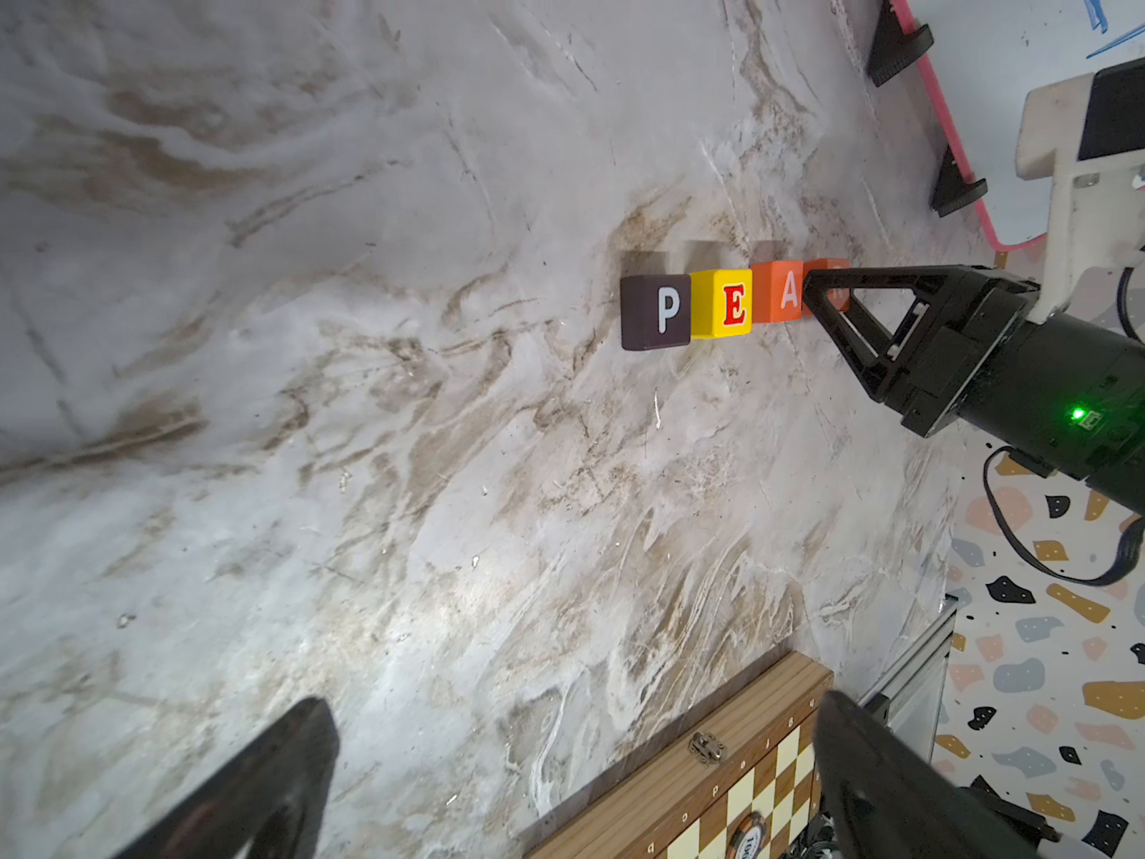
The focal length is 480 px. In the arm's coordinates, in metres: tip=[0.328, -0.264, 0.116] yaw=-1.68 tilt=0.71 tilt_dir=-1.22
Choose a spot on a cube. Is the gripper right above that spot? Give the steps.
Cube: pixel (776, 306)
Going straight down, the gripper lands at: (404, 554)
Gap right in the image ≈ 0.195 m
Gap up in the image ≈ 0.089 m
Image right, in the arm's axes = (cos(yaw), sin(yaw)) = (cos(-1.68), sin(-1.68)) = (-0.109, -0.994)
Image up, in the arm's axes = (-sin(yaw), cos(yaw)) = (0.994, -0.109)
Move = gap right · image right + gap up · image up = 0.195 · (-0.109, -0.994) + 0.089 · (0.994, -0.109) = (0.067, -0.204) m
Goal = tip + move = (0.328, -0.264) + (0.067, -0.204) = (0.395, -0.468) m
Distance to move = √(0.067² + (-0.204)²) = 0.215 m
Lined up (within 0.02 m)? 0.215 ≥ 0.02, so no
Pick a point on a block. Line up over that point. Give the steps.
Block: pixel (656, 296)
Going straight down, the gripper lands at: (404, 554)
Gap right in the image ≈ 0.106 m
Gap up in the image ≈ 0.088 m
Image right, in the arm's axes = (cos(yaw), sin(yaw)) = (cos(-1.68), sin(-1.68)) = (-0.109, -0.994)
Image up, in the arm's axes = (-sin(yaw), cos(yaw)) = (0.994, -0.109)
Move = gap right · image right + gap up · image up = 0.106 · (-0.109, -0.994) + 0.088 · (0.994, -0.109) = (0.076, -0.115) m
Goal = tip + move = (0.328, -0.264) + (0.076, -0.115) = (0.404, -0.379) m
Distance to move = √(0.076² + (-0.115)²) = 0.138 m
Lined up to begin with (within 0.02 m)? 0.138 ≥ 0.02, so no
